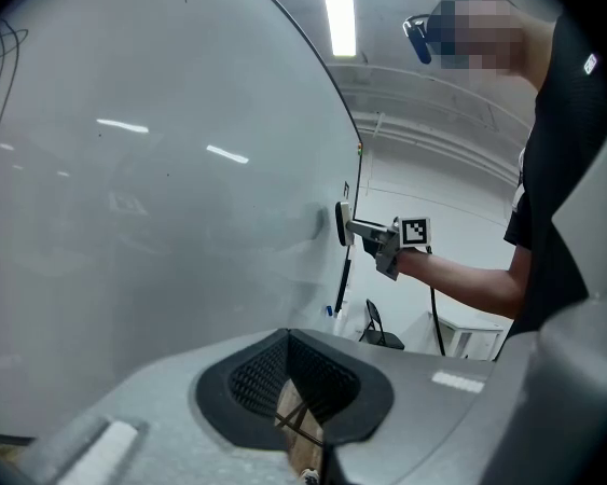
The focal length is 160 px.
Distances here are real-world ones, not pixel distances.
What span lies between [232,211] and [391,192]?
7.583ft

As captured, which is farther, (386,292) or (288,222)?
(386,292)

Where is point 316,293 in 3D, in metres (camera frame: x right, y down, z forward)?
(0.041, 0.157, 0.483)

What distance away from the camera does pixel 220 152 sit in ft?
0.60

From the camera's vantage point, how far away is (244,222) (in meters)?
0.23

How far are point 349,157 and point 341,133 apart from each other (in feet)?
0.39

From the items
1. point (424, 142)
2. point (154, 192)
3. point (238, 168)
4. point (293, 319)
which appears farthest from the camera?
point (424, 142)

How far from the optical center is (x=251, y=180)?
0.770 feet

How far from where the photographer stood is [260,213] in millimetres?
257

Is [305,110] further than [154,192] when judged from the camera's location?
Yes

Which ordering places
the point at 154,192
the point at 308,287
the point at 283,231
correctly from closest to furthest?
the point at 154,192 → the point at 283,231 → the point at 308,287

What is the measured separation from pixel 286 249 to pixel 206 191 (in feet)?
0.62

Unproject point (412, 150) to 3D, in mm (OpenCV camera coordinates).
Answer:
(1586, -1336, 1987)

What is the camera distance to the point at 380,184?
6.795 ft

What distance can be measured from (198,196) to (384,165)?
2503mm

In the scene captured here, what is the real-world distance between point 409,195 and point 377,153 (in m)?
0.73

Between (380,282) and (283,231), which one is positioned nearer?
(283,231)

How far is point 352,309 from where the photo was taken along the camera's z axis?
1.85 metres

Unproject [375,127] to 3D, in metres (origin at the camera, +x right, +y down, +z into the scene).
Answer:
(0.897, -1.398, 1.703)

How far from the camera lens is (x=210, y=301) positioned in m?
0.19

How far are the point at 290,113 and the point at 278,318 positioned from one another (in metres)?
0.44

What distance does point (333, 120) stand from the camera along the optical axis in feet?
1.53

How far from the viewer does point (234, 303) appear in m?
0.23
